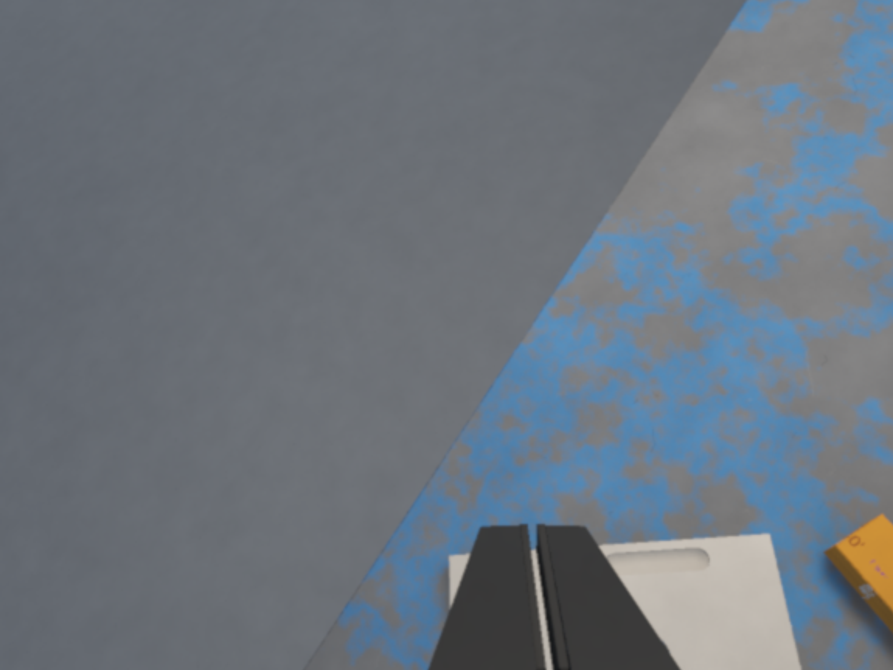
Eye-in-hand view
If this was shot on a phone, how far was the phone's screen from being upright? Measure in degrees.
59
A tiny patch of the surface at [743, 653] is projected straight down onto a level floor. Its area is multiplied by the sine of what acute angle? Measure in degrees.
90
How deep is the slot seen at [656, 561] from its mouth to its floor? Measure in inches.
0.2
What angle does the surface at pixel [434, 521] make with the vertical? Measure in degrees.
90
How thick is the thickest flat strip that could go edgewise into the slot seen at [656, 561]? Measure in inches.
0.5
